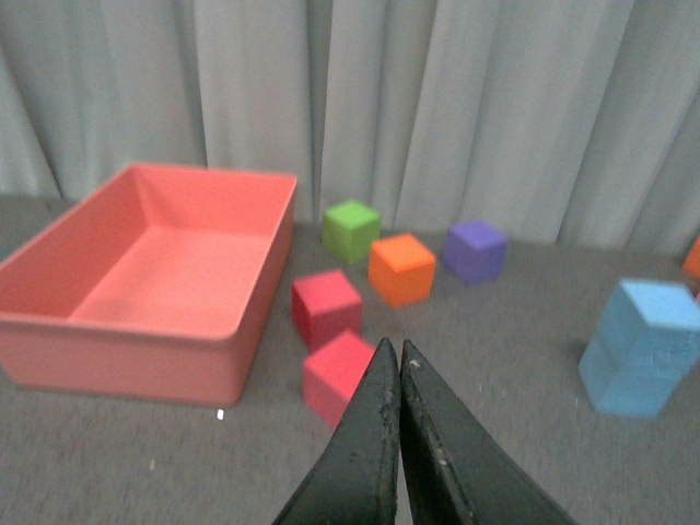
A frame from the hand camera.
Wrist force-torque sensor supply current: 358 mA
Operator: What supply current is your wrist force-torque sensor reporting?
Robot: My wrist force-torque sensor reports a supply current of 358 mA.
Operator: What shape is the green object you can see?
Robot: A cube
Operator: Which of these is closer to the viewer: point (614,360) or point (391,177)?
Robot: Point (614,360)
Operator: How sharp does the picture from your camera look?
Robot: Slightly blurry and soft
Operator: Determine whether the red cube @ (340,373) or point (114,109) is closer to the camera.
Robot: The red cube @ (340,373)
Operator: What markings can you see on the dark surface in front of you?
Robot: It has small pale specks scattered across it.
